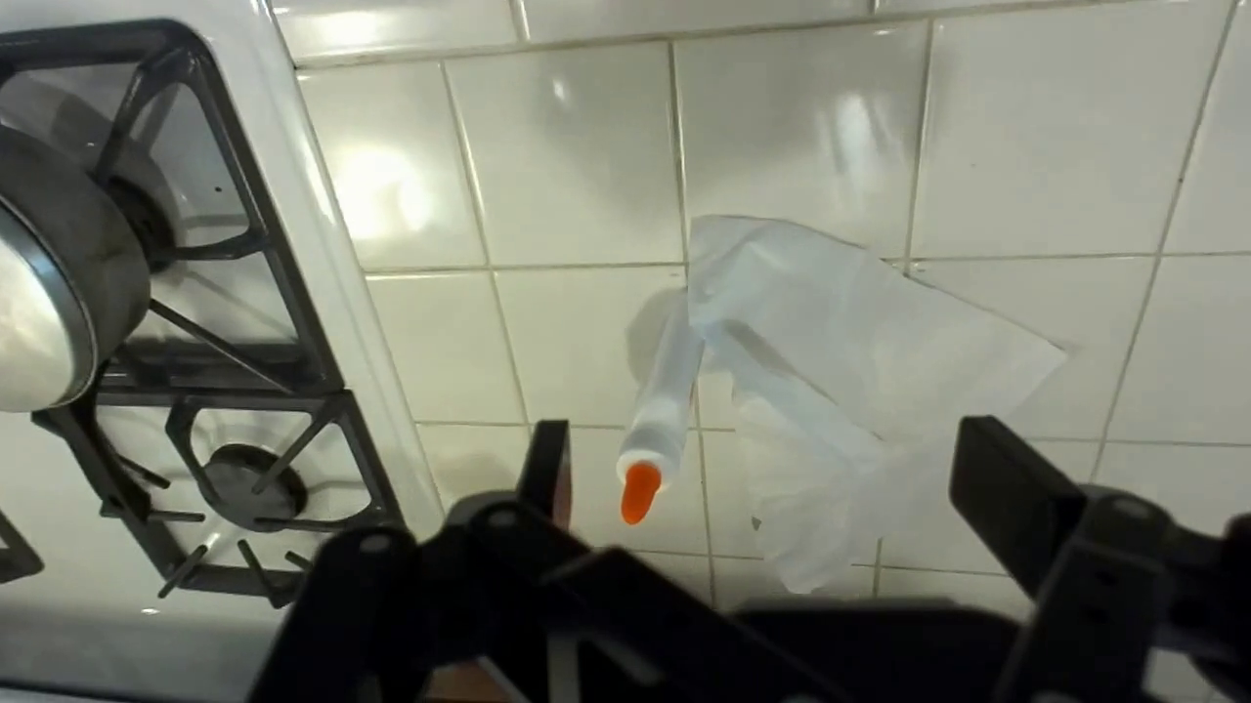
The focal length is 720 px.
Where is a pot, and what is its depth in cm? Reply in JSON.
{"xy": [75, 284], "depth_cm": 37.3}
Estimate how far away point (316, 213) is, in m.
0.414
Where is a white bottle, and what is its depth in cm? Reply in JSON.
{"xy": [653, 442], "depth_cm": 30.2}
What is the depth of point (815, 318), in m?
0.375
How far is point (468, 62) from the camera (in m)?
0.345
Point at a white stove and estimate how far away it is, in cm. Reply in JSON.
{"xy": [141, 618], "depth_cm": 72.4}
